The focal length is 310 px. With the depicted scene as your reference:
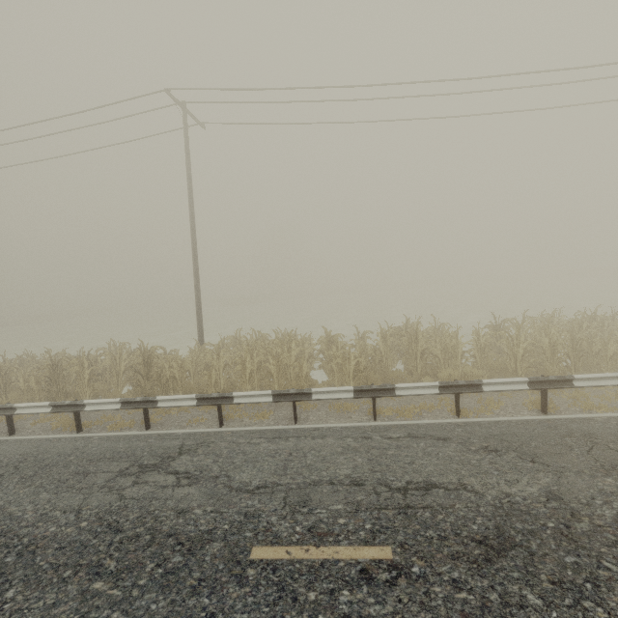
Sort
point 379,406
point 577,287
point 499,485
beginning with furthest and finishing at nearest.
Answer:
point 577,287 > point 379,406 > point 499,485

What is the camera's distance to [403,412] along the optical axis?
7.93m

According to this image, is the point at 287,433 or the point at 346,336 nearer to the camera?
the point at 287,433

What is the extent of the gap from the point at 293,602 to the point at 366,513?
1.53 meters

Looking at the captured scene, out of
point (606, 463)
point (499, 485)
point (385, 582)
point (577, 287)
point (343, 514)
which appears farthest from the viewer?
point (577, 287)

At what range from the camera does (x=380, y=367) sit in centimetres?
1082

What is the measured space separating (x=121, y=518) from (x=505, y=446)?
6.75m

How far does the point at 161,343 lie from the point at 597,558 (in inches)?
1088

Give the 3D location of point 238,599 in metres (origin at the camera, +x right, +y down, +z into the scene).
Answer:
(-0.77, 3.17, 3.38)

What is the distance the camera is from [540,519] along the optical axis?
4.10 m

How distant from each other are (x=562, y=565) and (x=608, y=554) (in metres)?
0.60

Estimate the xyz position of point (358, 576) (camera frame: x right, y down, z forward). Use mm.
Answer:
(566, 3049, 3516)

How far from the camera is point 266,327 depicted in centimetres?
3055

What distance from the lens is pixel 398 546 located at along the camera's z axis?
3.87 metres

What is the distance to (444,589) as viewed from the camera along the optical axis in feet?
10.8

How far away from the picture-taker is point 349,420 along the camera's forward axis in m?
7.92

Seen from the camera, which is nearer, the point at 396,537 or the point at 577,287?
the point at 396,537

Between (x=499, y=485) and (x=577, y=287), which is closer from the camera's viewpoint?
(x=499, y=485)

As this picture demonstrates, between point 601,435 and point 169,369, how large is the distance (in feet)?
36.5

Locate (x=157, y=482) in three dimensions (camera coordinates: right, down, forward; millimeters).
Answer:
(-2738, 3140, 5598)

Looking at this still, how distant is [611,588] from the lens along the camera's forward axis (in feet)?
10.4
